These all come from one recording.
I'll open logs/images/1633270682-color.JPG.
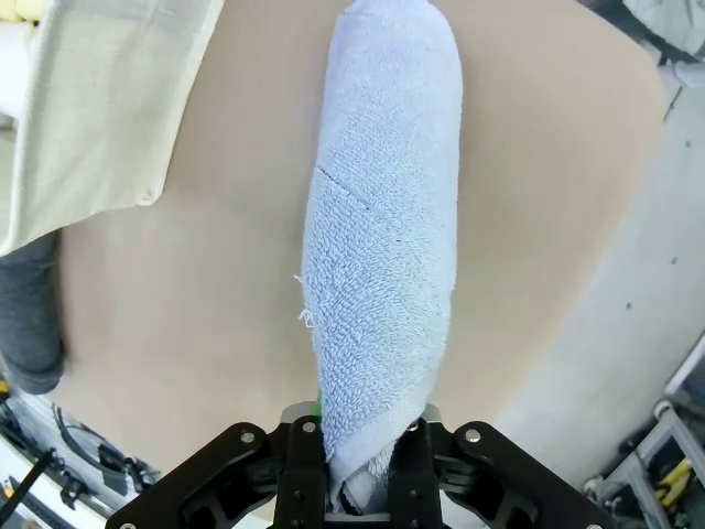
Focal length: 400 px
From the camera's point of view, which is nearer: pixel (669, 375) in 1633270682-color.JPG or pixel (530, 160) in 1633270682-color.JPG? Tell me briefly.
Going with pixel (530, 160) in 1633270682-color.JPG.

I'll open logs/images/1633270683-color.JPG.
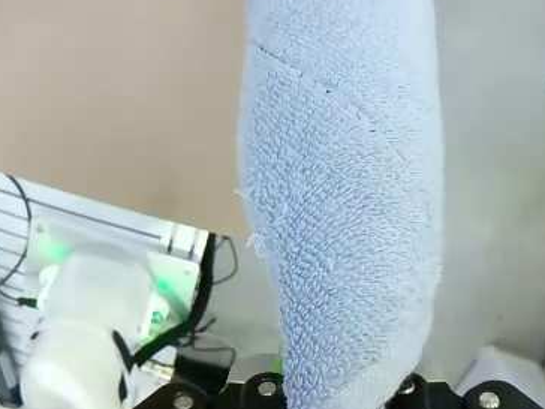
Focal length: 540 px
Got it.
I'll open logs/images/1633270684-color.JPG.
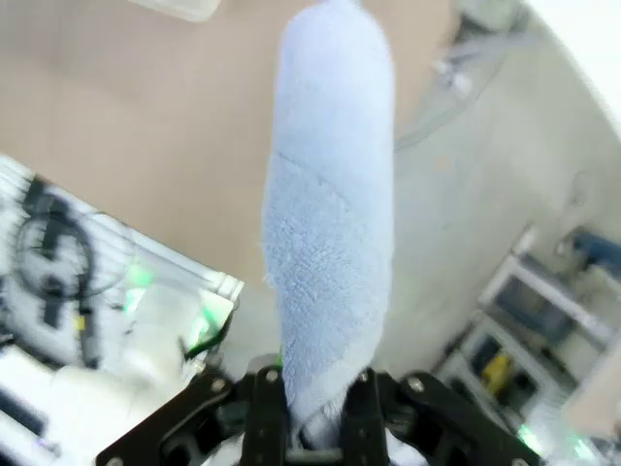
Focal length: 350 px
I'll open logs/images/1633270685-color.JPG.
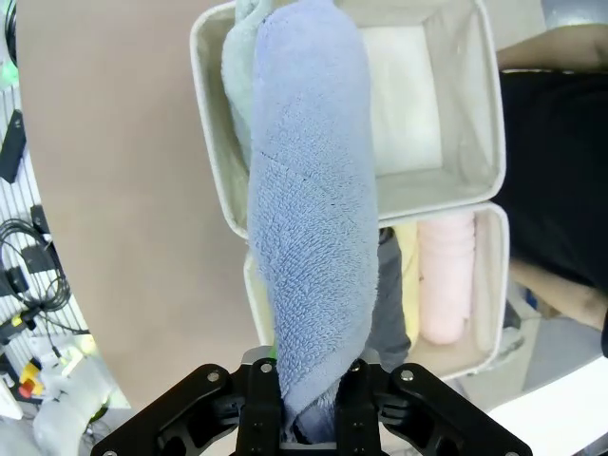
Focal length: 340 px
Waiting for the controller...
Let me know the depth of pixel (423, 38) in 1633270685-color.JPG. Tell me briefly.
Roughly 38.0 centimeters.

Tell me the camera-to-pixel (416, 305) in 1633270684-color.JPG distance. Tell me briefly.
Around 174.1 centimeters.

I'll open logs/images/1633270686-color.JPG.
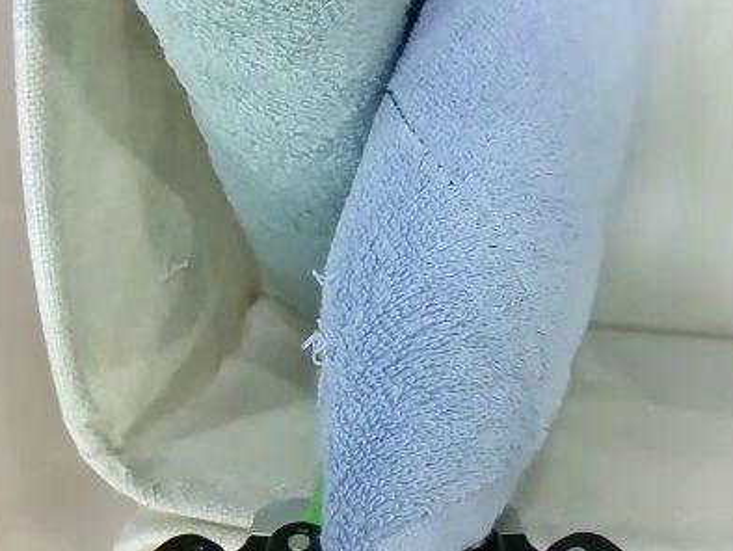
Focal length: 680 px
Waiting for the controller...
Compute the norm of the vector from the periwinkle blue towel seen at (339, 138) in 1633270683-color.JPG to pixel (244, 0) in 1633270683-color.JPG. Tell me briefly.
Roughly 41.2 centimeters in a straight line.

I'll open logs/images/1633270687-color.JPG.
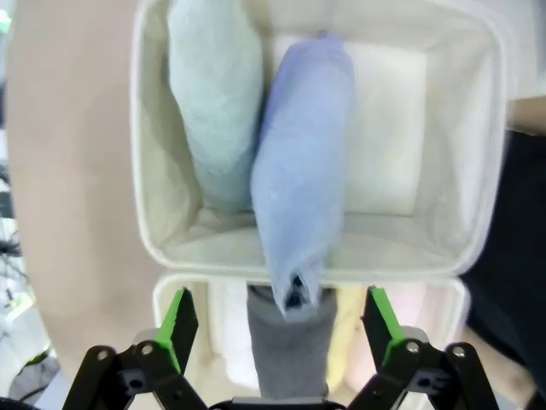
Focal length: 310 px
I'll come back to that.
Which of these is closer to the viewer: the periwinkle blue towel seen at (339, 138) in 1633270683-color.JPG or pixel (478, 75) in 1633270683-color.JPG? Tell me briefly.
It's the periwinkle blue towel seen at (339, 138) in 1633270683-color.JPG.

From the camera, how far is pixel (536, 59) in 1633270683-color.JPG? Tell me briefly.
139.6 centimeters.

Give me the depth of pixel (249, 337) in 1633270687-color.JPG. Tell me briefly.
33.1 centimeters or so.

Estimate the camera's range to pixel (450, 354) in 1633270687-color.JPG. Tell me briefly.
The depth is 8.6 centimeters.

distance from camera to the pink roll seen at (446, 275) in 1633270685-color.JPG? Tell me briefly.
Roughly 41.2 centimeters.

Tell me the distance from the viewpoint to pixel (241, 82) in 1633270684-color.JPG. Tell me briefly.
46.7 centimeters or so.

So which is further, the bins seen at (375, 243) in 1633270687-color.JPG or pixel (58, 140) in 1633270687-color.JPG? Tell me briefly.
It's pixel (58, 140) in 1633270687-color.JPG.

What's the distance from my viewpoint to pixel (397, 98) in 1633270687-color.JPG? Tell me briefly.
Its depth is about 31.2 centimeters.

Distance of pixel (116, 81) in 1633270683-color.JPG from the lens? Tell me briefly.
49.9 centimeters from the camera.

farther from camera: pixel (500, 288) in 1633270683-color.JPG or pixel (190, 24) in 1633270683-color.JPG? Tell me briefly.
Pixel (500, 288) in 1633270683-color.JPG lies farther out.

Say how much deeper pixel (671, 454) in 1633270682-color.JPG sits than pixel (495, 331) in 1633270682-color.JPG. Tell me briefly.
Pixel (671, 454) in 1633270682-color.JPG sits 85.4 centimeters further back.

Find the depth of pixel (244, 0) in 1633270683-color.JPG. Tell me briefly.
It's about 47.4 centimeters away.

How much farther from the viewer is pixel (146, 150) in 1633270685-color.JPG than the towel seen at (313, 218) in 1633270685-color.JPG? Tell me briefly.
Around 30.9 centimeters, I think.

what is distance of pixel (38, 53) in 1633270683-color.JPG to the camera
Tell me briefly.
48.3 centimeters, roughly.

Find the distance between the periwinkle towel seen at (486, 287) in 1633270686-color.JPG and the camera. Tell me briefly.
Estimated at 10.4 centimeters.

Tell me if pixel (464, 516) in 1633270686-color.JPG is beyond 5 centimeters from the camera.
Yes

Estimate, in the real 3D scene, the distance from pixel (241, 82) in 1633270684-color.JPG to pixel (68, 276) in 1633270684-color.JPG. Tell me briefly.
I get 57.5 centimeters.

